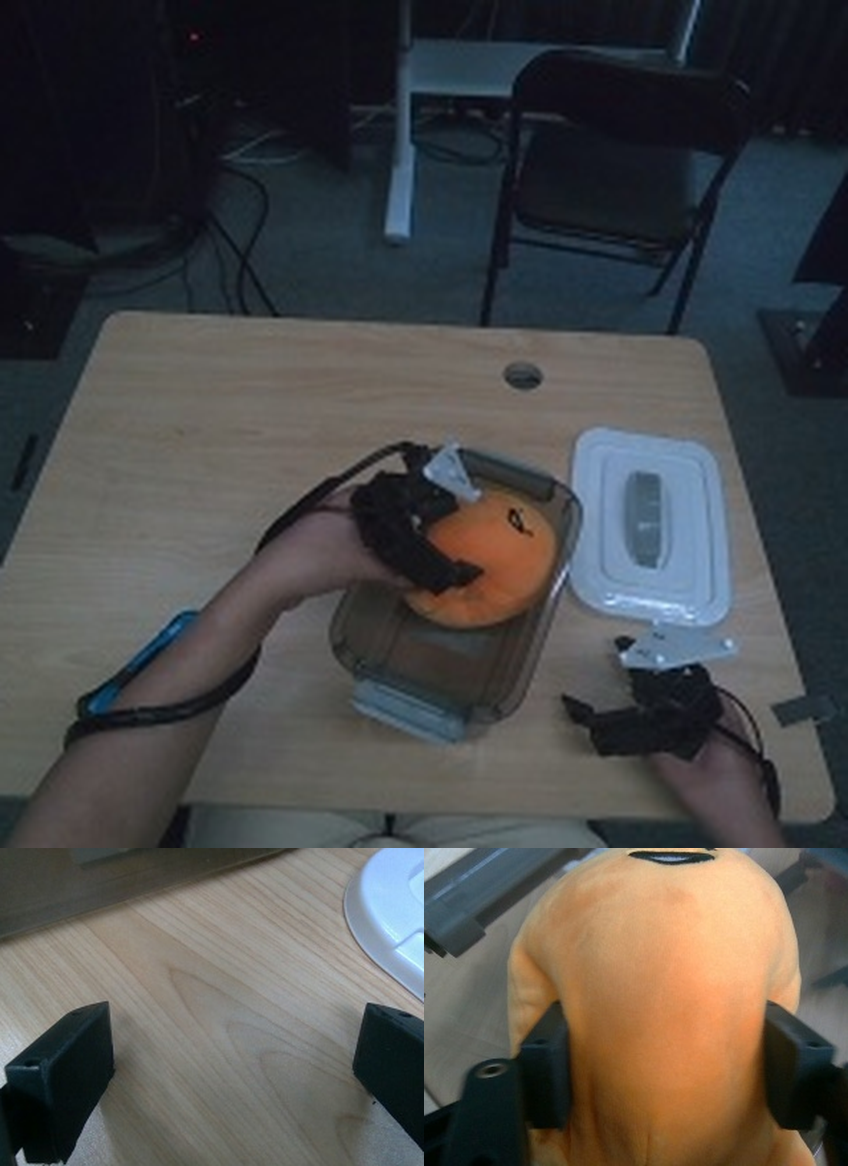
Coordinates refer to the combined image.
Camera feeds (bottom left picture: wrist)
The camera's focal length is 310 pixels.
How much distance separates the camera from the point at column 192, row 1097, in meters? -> roughly 0.097m
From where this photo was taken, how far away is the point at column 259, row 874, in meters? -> roughly 0.144m
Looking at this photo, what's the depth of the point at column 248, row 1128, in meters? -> roughly 0.093m
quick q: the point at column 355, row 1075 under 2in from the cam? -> nope
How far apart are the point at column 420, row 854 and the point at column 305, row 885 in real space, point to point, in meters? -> roughly 0.048m
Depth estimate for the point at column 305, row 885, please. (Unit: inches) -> roughly 5.6in
